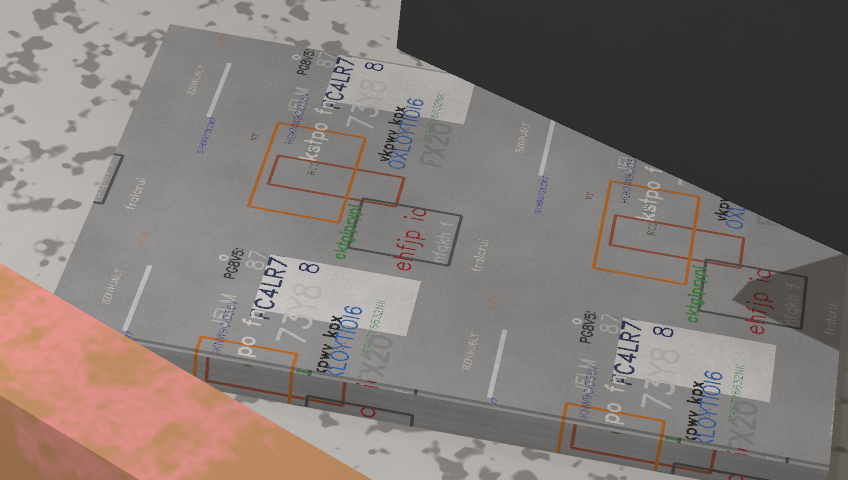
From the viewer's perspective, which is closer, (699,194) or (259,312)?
(259,312)

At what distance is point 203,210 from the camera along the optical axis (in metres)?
0.77

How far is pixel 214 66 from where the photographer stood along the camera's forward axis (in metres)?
0.82

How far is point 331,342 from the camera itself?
28.82 inches

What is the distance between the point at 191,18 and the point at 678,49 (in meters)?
0.29

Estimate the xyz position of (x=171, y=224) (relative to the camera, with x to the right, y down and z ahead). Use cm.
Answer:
(-6.7, -0.4, 76.3)

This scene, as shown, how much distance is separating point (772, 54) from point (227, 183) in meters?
0.23

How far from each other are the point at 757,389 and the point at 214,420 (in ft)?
1.23

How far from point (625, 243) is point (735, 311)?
3.8cm

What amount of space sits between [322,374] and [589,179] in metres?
0.11

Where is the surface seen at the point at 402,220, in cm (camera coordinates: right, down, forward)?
(-0.6, -0.5, 77.4)

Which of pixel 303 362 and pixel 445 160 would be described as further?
pixel 445 160

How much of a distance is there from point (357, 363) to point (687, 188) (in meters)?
0.12

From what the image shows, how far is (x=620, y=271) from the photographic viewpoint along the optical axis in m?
0.77

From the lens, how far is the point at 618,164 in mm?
802

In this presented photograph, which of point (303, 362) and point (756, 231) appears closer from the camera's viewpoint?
point (303, 362)

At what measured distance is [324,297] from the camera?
746 mm

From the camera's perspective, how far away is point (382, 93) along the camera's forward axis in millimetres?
818

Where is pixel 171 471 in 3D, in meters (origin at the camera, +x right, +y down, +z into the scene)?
(-0.033, 0.030, 0.369)

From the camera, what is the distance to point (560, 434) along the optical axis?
2.365 ft

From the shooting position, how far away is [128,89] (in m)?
0.83
